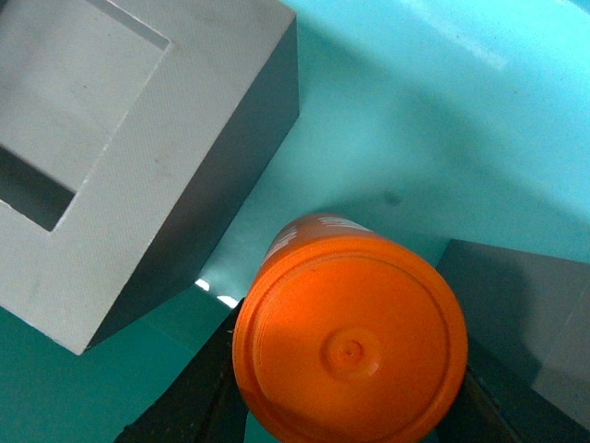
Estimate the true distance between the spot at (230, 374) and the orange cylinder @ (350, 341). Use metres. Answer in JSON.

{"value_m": 0.024}

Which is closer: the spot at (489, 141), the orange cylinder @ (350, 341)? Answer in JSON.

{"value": "orange cylinder @ (350, 341)"}

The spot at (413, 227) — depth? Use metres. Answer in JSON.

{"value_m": 0.157}

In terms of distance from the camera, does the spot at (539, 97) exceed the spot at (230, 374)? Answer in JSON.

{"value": true}

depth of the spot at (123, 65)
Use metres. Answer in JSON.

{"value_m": 0.090}

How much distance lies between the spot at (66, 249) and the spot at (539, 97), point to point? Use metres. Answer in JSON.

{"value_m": 0.181}

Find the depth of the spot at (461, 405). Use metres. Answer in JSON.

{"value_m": 0.073}

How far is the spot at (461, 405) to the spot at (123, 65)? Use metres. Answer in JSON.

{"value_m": 0.108}

